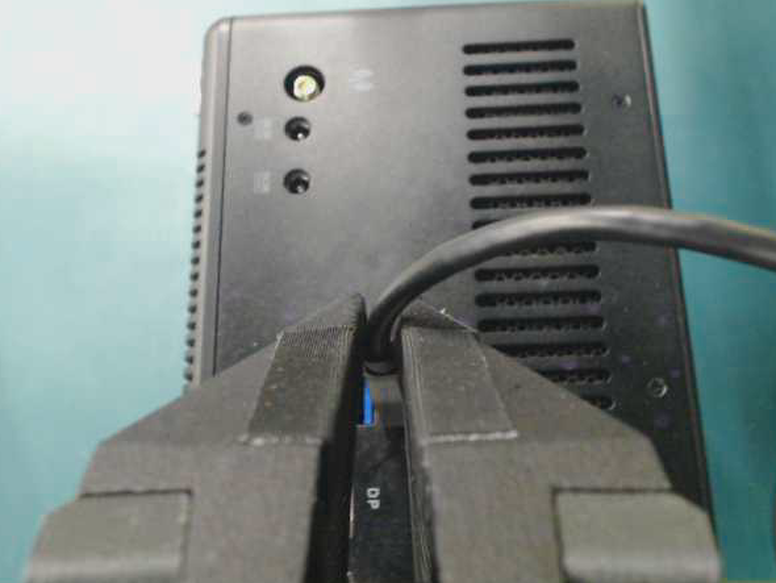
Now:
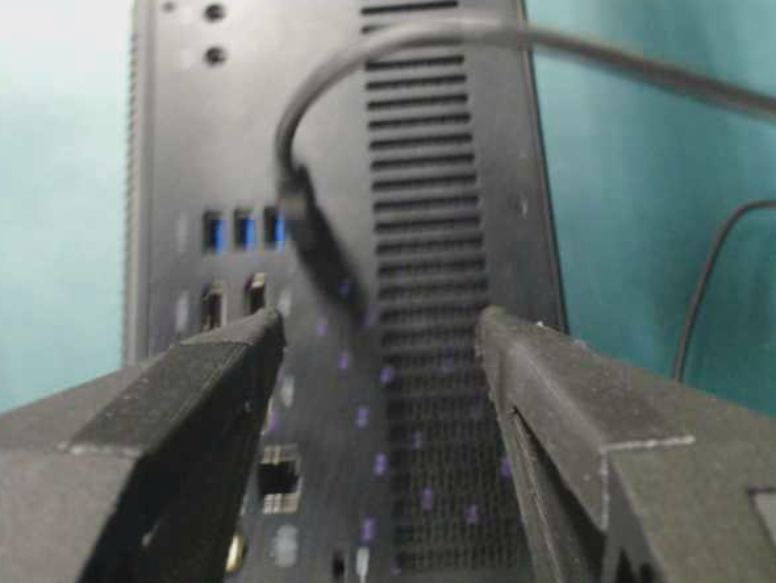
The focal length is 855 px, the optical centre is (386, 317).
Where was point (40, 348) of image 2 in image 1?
[63, 424]
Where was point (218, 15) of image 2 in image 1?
[302, 132]
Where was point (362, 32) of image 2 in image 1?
[470, 161]
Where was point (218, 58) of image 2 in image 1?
[302, 182]
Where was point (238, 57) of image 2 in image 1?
[325, 185]
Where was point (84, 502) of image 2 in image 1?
on the gripper
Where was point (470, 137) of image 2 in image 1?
[594, 297]
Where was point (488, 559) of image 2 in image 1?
out of view
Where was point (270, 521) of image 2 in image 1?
out of view
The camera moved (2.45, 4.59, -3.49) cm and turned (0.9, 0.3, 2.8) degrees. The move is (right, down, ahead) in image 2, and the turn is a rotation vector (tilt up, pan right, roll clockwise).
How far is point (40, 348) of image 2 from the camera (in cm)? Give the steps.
In image 1: (63, 424)
Lens distortion: small
Corrected for the turn = (63, 424) rotated by (-0.9, -0.3, -2.8) degrees = (63, 454)
Shift in y = 454 − 348 = 106 px
Pixels from centre = 454 − 317 = 137 px
Depth = (focal length × move down − pixels from centre × move ahead) ÷ shift = (855 × 4.59 − 137 × (-3.49)) ÷ 106 = (3924.45 − (-478.13)) ÷ 106 = 4402.58 ÷ 106 = 41.5 cm
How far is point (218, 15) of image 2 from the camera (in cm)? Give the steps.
In image 1: (302, 132)
Lens distortion: small
Corrected for the turn = (302, 132) rotated by (-0.9, -0.3, -2.8) degrees = (289, 150)
Shift in y = 150 − 15 = 135 px
Pixels from centre = 150 − 317 = -167 px
Depth = (focal length × move down − pixels from centre × move ahead) ÷ shift = (855 × 4.59 − (-167) × (-3.49)) ÷ 135 = (3924.45 − 582.83) ÷ 135 = 3341.62 ÷ 135 = 24.8 cm
